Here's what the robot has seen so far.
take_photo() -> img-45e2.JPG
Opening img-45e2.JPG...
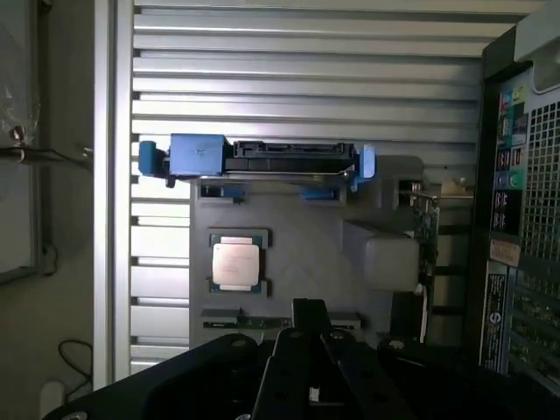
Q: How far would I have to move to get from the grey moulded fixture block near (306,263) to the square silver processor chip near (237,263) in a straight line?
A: 2.5 inches
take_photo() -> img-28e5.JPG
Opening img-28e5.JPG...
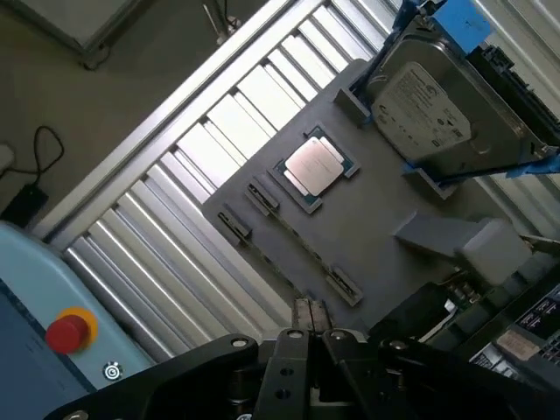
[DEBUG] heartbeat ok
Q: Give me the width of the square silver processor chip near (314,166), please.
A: 1.9 inches
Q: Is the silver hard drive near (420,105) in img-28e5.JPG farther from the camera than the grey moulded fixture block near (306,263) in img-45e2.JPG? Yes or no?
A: no
